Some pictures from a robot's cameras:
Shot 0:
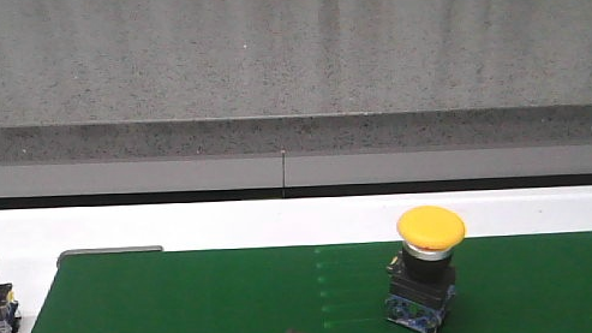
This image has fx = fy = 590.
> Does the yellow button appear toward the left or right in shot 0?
right
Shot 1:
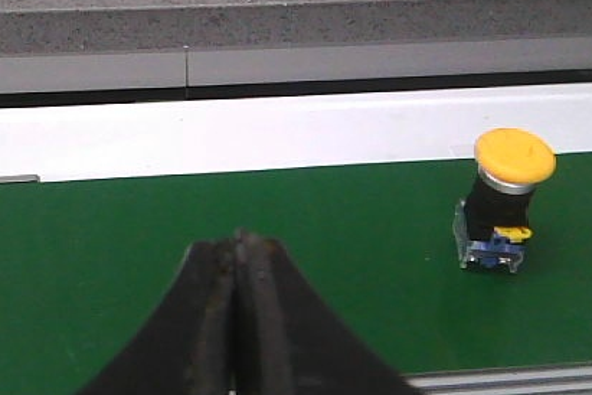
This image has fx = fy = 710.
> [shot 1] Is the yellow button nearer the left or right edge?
right
